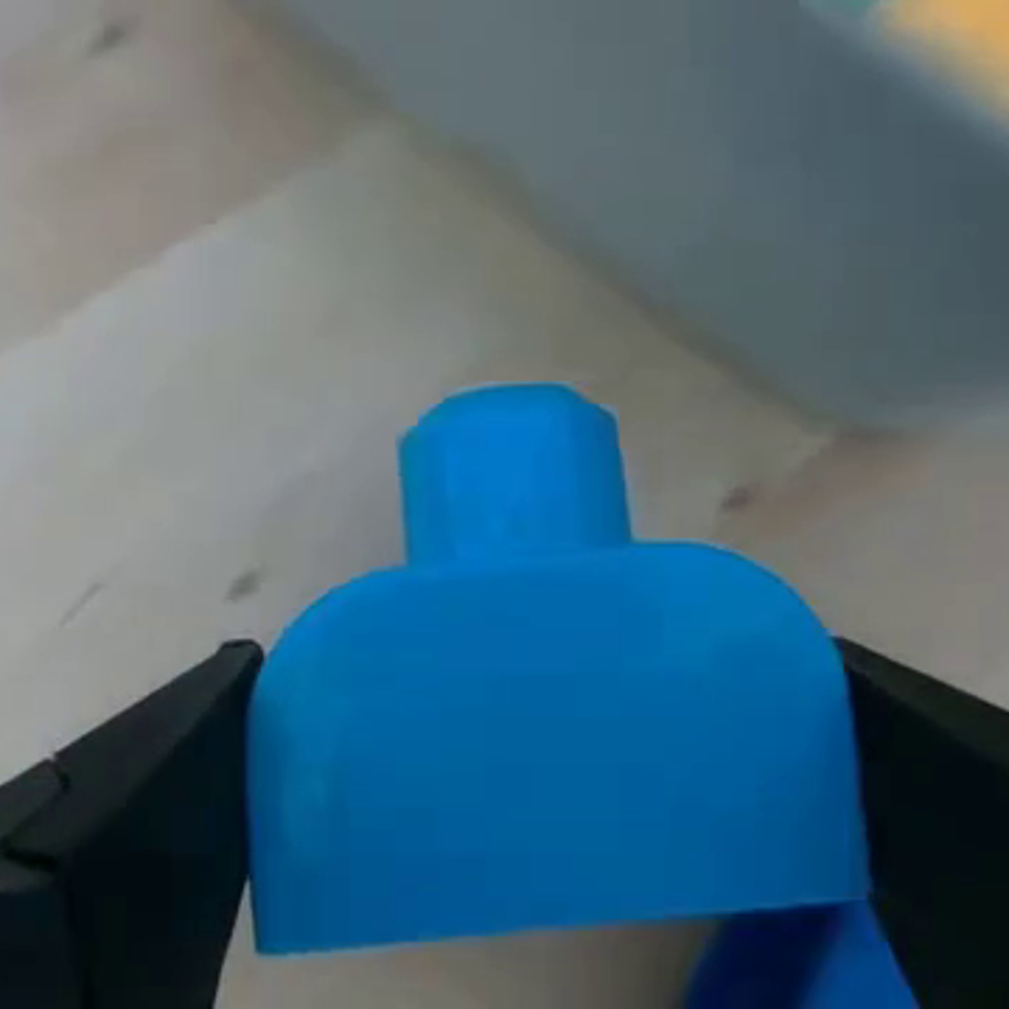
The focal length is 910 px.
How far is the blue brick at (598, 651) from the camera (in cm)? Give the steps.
True size ≈ 5.8 cm
Edge pixels: (255, 682), (824, 631)
Apparent size = sqrt((824 - 255)^2 + (682 - 631)^2) = 571 px
Distance from the camera = focal length * true size / apparent size = 910 * 5.8 / 571 = 9.2 cm
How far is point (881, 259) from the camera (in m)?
0.113
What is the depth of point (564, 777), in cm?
8.9
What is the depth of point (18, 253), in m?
0.155
